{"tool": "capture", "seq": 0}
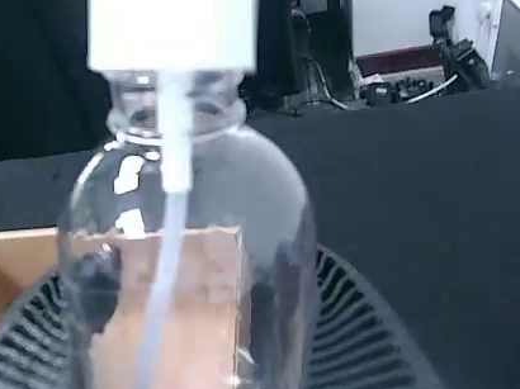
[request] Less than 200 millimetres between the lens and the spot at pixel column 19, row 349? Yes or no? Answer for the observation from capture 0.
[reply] Yes.
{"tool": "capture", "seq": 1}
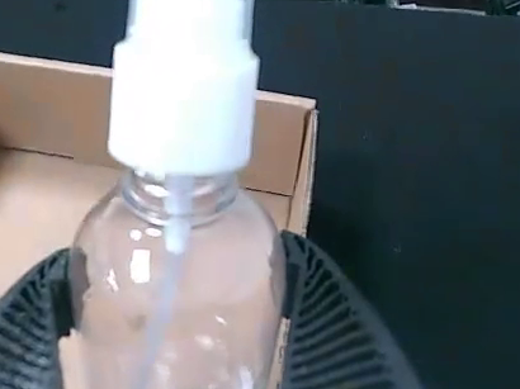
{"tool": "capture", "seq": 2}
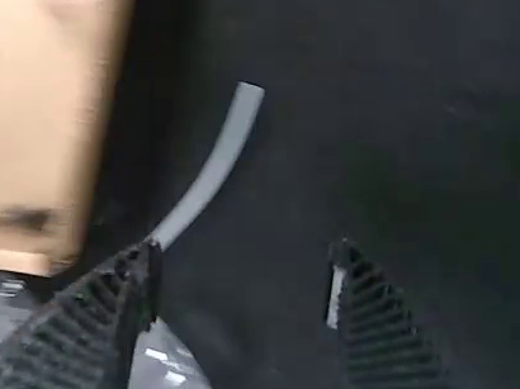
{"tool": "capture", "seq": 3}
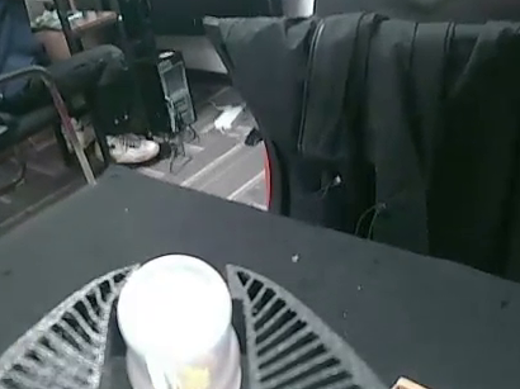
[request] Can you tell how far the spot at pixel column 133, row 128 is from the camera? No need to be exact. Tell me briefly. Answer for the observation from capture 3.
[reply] About 1904 millimetres.
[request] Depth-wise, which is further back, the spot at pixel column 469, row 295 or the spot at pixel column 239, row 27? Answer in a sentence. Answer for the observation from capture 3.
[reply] That would be the spot at pixel column 239, row 27.
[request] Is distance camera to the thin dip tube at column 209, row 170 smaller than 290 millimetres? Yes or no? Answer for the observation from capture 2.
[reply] Yes.
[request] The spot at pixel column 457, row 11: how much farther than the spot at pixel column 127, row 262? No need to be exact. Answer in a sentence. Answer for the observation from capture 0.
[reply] It's 1441 millimetres deeper.
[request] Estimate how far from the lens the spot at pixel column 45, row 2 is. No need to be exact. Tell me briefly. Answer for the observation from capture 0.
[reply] Roughly 640 millimetres.
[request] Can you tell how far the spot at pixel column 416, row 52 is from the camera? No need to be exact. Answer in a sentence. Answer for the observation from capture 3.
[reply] That's 570 millimetres.
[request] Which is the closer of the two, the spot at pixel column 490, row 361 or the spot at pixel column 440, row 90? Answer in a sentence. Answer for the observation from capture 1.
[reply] It looks like the spot at pixel column 490, row 361 is nearer.
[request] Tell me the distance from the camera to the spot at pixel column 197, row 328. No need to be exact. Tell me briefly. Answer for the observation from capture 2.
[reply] 226 millimetres, roughly.
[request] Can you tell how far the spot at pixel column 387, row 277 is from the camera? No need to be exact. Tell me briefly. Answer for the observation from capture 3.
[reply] Maybe 521 millimetres.
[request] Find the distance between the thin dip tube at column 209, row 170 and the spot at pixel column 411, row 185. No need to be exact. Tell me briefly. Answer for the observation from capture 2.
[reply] ~80 millimetres
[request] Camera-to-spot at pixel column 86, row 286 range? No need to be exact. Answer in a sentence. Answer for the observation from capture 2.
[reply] That's 109 millimetres.
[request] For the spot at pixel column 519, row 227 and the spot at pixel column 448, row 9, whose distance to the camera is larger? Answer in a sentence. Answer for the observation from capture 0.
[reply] I'd go with the spot at pixel column 448, row 9.
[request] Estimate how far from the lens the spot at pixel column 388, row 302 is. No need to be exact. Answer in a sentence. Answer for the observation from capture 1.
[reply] I'd estimate 213 millimetres.
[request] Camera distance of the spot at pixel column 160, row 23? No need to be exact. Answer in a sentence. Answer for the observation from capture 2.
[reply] The depth is 224 millimetres.
